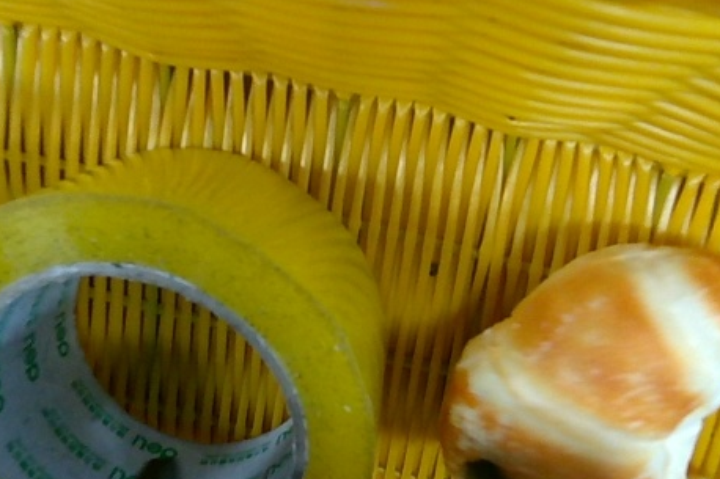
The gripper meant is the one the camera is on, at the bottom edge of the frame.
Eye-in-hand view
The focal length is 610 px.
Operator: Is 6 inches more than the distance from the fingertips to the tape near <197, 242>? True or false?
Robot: True.
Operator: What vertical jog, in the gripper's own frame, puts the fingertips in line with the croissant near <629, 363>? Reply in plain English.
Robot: Should be 1.6 inches up.
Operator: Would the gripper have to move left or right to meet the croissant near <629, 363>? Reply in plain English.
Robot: I'm going with right.
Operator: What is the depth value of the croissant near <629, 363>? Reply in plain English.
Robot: Somewhere near 5.0 inches.
